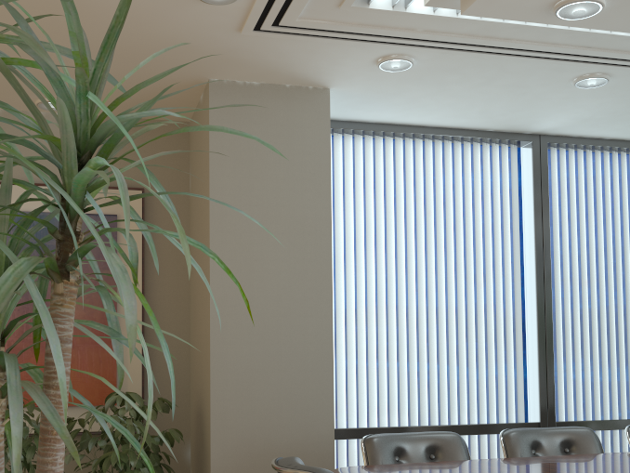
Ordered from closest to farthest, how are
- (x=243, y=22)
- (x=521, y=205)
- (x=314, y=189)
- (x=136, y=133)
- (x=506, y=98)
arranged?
(x=136, y=133) → (x=243, y=22) → (x=314, y=189) → (x=506, y=98) → (x=521, y=205)

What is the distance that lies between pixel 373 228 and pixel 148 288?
173 centimetres

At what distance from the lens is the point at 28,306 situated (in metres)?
5.57

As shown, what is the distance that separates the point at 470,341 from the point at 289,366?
1.81 metres

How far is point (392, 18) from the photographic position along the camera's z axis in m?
4.41

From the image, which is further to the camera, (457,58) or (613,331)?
(613,331)

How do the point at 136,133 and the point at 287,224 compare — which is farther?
the point at 287,224

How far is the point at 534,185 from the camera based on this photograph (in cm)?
654

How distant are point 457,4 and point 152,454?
127 inches

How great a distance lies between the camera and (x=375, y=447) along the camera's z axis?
14.2 feet

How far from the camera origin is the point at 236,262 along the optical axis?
5.11m

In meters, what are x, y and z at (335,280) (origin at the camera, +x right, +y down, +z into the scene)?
(0.15, 0.32, 6.06)

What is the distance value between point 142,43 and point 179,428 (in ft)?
8.78

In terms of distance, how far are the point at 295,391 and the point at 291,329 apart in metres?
0.39

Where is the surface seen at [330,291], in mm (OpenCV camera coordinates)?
(98, 353, 5253)

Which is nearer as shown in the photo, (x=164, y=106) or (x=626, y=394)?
(x=164, y=106)

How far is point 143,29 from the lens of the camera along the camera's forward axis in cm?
448

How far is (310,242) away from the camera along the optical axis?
5266 millimetres

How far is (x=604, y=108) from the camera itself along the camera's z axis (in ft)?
19.6

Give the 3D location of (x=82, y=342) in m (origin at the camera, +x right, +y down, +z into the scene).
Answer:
(-1.62, 0.74, 5.63)

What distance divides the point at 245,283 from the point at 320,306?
500mm

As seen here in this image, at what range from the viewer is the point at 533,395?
20.9ft

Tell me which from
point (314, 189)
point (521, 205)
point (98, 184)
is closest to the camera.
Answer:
point (98, 184)
